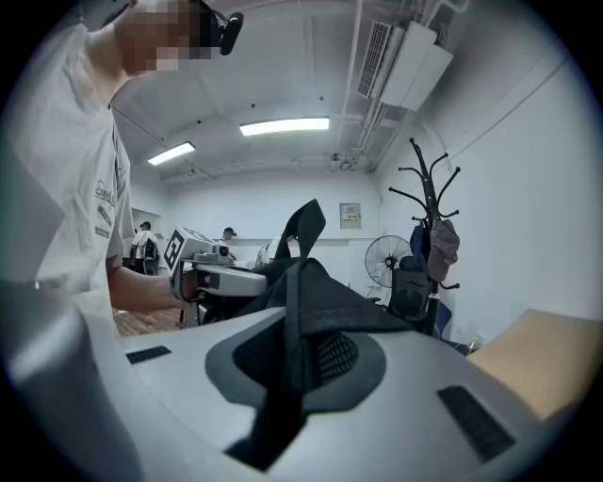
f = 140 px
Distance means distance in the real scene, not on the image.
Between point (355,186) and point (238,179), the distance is 261 cm.
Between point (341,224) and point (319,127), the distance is 180 cm.
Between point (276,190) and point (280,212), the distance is 49 cm.
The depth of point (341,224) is 283 cm.
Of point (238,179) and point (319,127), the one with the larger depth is point (238,179).
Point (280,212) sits 288 cm from the camera.
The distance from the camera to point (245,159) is 269 cm.
